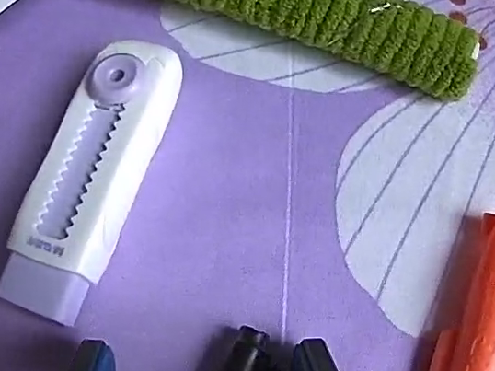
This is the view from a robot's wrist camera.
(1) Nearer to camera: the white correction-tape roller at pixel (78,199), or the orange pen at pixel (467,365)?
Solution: orange pen
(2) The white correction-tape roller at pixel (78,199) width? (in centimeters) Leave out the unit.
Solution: 2.5
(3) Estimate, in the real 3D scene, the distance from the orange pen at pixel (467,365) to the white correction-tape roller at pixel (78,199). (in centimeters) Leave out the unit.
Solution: 9.6
